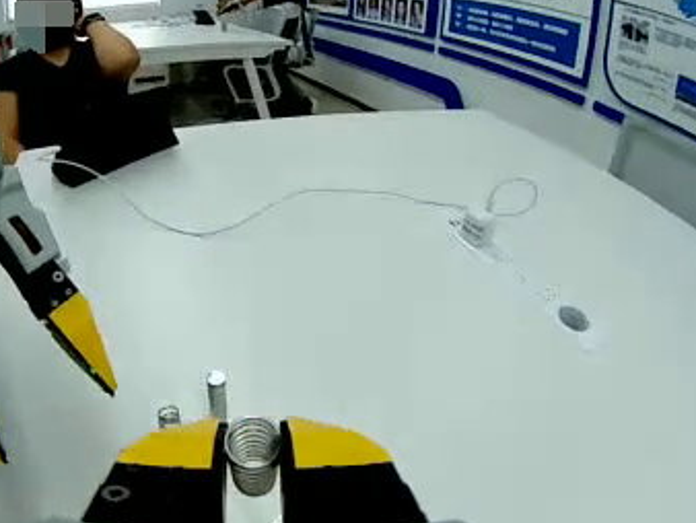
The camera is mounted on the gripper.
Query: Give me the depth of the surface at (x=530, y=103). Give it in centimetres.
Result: Around 224.0 centimetres.
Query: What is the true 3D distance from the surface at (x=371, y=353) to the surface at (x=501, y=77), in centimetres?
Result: Roughly 247.4 centimetres in a straight line.
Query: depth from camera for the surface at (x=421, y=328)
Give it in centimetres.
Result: Approximately 40.0 centimetres.
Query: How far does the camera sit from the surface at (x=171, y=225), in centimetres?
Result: Depth: 48.8 centimetres.
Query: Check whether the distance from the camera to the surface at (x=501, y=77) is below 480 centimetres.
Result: Yes
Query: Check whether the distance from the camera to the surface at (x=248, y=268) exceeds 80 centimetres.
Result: No
